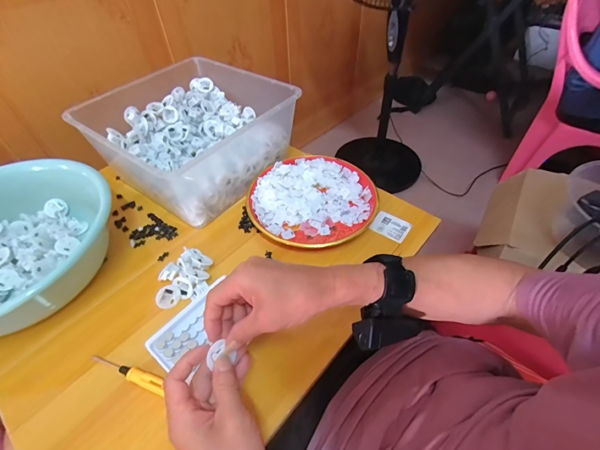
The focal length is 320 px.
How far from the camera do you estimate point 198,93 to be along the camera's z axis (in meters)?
0.646

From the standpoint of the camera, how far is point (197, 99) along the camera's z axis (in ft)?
2.118

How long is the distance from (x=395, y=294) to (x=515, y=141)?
1.305m

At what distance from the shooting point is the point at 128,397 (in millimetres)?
364

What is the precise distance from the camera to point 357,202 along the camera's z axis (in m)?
0.554

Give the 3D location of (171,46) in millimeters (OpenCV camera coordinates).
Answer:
(-317, -442, 789)

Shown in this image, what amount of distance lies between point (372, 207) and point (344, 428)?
322mm

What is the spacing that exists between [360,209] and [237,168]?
8.67 inches

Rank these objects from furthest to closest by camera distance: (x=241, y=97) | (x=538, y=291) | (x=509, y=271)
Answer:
(x=241, y=97)
(x=509, y=271)
(x=538, y=291)

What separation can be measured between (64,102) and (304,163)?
0.562 m

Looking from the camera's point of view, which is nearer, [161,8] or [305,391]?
[305,391]

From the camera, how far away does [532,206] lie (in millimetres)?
607

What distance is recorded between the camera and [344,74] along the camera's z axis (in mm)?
1405

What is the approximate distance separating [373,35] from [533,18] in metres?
0.709

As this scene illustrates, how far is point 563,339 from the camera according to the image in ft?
0.915

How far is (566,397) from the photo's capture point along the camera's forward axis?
249mm

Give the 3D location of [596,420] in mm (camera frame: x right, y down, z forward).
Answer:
(200, 132, 215)

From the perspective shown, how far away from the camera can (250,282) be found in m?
0.300

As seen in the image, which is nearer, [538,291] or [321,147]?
[538,291]

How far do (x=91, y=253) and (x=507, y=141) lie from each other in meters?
1.475

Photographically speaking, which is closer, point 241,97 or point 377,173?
point 241,97

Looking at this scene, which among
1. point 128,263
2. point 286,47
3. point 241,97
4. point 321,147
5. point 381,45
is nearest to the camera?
point 128,263

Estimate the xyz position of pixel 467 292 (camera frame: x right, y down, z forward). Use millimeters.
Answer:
(182, 73, 346)
